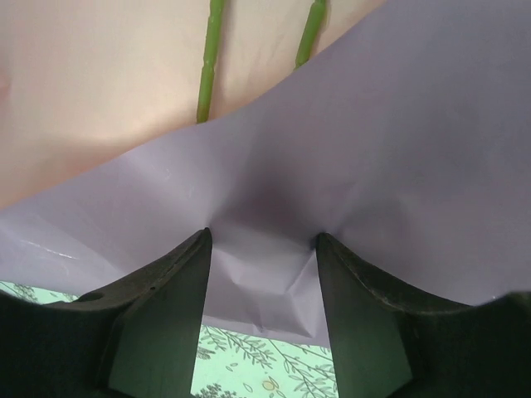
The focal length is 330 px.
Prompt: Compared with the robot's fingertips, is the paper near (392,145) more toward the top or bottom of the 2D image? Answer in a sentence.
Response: The paper near (392,145) is nearer the top of the 2D image than the robot's fingertips.

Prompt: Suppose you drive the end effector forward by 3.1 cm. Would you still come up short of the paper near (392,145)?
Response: no

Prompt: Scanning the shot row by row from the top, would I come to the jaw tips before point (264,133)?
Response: No.

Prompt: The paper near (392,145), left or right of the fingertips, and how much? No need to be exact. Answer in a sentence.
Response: The left/right displacement of the paper near (392,145) relative to the tool tip is 5 cm right.

